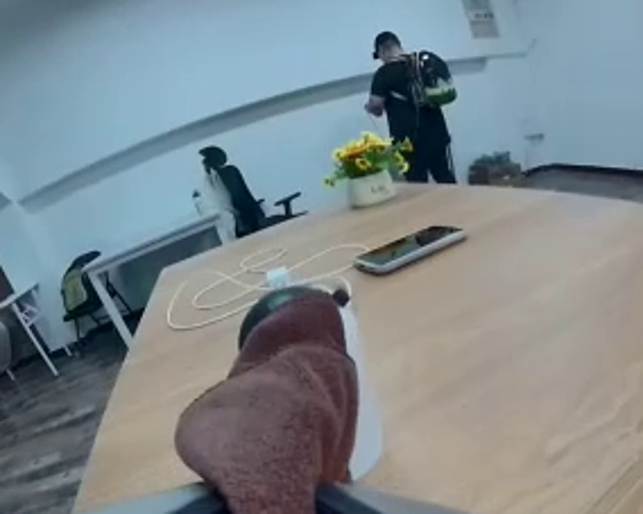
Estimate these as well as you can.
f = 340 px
[request] which of the cloth at [279, 476] and the surface at [16, 320] does the camera see from farther away
[reply] surface at [16, 320]
[request] Is the surface at [21, 223] located more distant from the camera compared to the surface at [476, 30]? Answer yes or no.
[reply] no
[request] Quick one: the surface at [383, 284] or the surface at [236, 236], which is farther out from the camera?
[reply] surface at [236, 236]
[request] Tell me how far it is between the surface at [383, 284] and the cloth at [279, 476]. Report lengths in metres. Just the number.
[reply] 0.35
